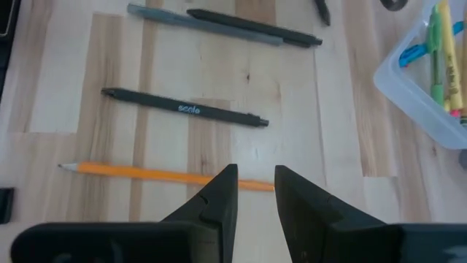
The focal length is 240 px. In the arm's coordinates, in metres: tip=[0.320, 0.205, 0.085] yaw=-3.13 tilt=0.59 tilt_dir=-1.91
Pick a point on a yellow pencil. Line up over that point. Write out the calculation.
Yellow pencil: at (453, 76)
Where the gripper would land: (220, 176)
Gap right in the picture: about 0.264 m
Gap up in the picture: about 0.113 m
Picture right, in the arm's axes = (cos(yaw), sin(yaw)) = (cos(-3.13), sin(-3.13)) = (-1.000, -0.012)
Picture up, in the arm's axes = (-sin(yaw), cos(yaw)) = (0.012, -1.000)
Move = gap right * picture right + gap up * picture up = 0.264 * (-1.000, -0.012) + 0.113 * (0.012, -1.000) = (-0.263, -0.116) m
New position = tip + move = (0.320, 0.205) + (-0.263, -0.116) = (0.057, 0.089) m
Length of the move = sqrt((-0.263)^2 + (-0.116)^2) = 0.287 m
Lined up before the move (within 0.02 m)? 0.287 >= 0.02, so no
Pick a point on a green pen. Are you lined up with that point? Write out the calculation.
Green pen: at (433, 33)
Where the gripper would land: (220, 176)
Gap right in the picture: about 0.245 m
Gap up in the picture: about 0.164 m
Picture right, in the arm's axes = (cos(yaw), sin(yaw)) = (cos(-3.13), sin(-3.13)) = (-1.000, -0.012)
Picture up, in the arm's axes = (-sin(yaw), cos(yaw)) = (0.012, -1.000)
Move = gap right * picture right + gap up * picture up = 0.245 * (-1.000, -0.012) + 0.164 * (0.012, -1.000) = (-0.243, -0.167) m
New position = tip + move = (0.320, 0.205) + (-0.243, -0.167) = (0.077, 0.038) m
Length of the move = sqrt((-0.243)^2 + (-0.167)^2) = 0.295 m
Lined up (within 0.02 m)? 0.295 >= 0.02, so no
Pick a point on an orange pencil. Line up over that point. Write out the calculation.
Orange pencil: at (101, 169)
Where the gripper would land: (220, 176)
Gap right in the picture: about -0.095 m
Gap up in the picture: about 0.005 m
Picture right, in the arm's axes = (cos(yaw), sin(yaw)) = (cos(-3.13), sin(-3.13)) = (-1.000, -0.012)
Picture up, in the arm's axes = (-sin(yaw), cos(yaw)) = (0.012, -1.000)
Move = gap right * picture right + gap up * picture up = -0.095 * (-1.000, -0.012) + 0.005 * (0.012, -1.000) = (0.095, -0.004) m
New position = tip + move = (0.320, 0.205) + (0.095, -0.004) = (0.415, 0.201) m
Length of the move = sqrt(0.095^2 + (-0.004)^2) = 0.095 m
Lined up before the move (within 0.02 m)? 0.095 >= 0.02, so no
